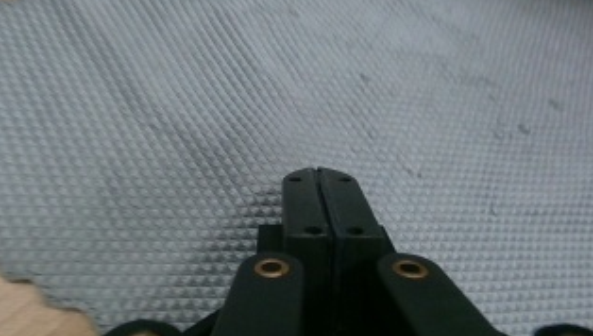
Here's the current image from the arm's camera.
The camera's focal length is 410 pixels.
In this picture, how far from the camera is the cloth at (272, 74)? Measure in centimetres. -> The cloth at (272, 74) sits about 14.1 centimetres away.
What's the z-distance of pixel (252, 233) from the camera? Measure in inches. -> Around 4.2 inches.
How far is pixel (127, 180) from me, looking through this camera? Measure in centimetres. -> I'd estimate 11.1 centimetres.
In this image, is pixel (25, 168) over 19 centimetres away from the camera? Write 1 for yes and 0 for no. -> 0
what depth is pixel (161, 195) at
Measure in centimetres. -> 11.1 centimetres, roughly.
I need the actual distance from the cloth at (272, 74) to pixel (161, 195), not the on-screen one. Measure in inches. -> Roughly 2.3 inches.
